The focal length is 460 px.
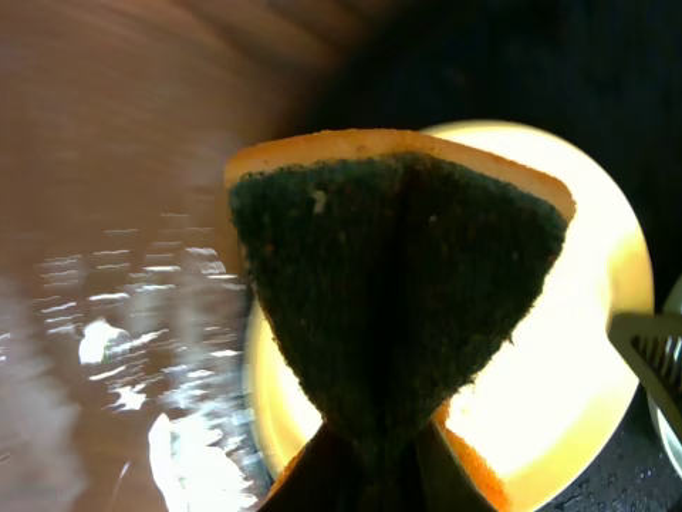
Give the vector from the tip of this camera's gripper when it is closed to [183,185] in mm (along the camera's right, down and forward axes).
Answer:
(-64, -60, 81)

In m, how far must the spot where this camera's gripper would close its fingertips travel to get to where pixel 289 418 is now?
0.116

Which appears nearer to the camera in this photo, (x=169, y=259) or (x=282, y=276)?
(x=282, y=276)

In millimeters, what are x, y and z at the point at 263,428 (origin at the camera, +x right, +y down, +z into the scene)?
(-33, 74, 200)

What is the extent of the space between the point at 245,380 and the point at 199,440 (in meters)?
0.031

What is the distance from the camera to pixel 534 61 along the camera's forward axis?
0.193m

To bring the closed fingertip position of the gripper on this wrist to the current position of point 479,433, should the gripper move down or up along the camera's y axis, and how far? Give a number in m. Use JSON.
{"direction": "down", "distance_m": 0.054}

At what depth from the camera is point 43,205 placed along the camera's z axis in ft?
0.550

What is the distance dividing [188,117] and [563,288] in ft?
0.593

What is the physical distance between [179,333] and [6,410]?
6.6cm

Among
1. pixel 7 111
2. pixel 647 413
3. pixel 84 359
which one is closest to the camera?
pixel 7 111

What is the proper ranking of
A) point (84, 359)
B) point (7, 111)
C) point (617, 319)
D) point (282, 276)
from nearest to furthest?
point (282, 276) → point (7, 111) → point (84, 359) → point (617, 319)

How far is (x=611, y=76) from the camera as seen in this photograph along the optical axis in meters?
0.201

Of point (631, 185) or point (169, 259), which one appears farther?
point (631, 185)

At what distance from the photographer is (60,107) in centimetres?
16.3

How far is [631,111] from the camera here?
0.207 meters

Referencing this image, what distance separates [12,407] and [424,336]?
17.8cm

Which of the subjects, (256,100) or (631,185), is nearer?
(256,100)

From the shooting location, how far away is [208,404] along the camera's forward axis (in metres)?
0.195

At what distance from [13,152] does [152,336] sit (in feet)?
0.258

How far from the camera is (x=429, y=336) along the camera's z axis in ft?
0.230

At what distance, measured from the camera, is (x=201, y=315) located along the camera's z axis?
187mm

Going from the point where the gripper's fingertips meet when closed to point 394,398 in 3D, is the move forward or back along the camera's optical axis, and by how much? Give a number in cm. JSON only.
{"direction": "back", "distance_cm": 2.3}

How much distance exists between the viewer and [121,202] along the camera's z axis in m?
0.173

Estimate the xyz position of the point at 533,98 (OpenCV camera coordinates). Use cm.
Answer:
(8.5, -6.9, 19.6)

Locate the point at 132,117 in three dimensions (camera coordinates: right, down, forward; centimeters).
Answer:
(-7.3, -4.9, 16.8)
